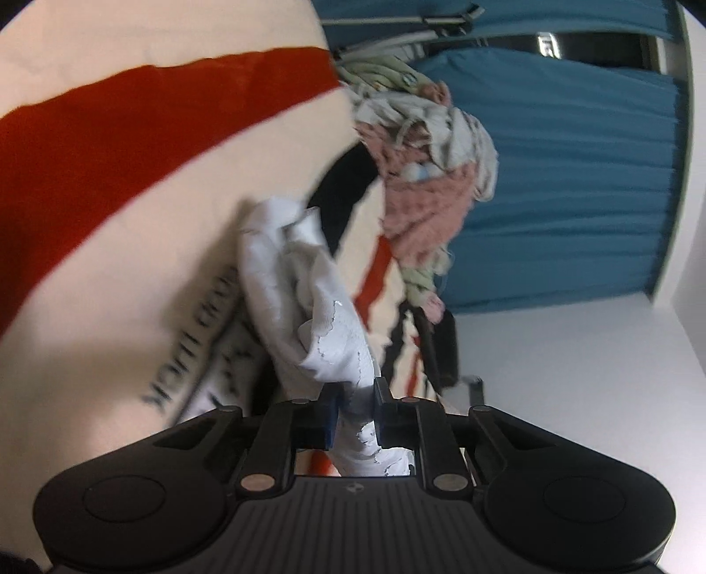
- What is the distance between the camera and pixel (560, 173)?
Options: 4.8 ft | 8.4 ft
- 4.8 ft
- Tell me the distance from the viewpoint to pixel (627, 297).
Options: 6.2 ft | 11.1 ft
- 6.2 ft
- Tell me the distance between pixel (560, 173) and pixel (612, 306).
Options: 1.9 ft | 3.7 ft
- 3.7 ft
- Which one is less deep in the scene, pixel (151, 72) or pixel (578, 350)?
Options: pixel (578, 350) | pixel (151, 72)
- pixel (151, 72)
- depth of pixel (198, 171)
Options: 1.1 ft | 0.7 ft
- 0.7 ft
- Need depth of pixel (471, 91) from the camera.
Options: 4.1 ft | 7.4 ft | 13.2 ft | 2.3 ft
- 4.1 ft
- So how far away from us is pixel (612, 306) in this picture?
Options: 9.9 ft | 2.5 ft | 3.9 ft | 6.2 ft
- 6.2 ft
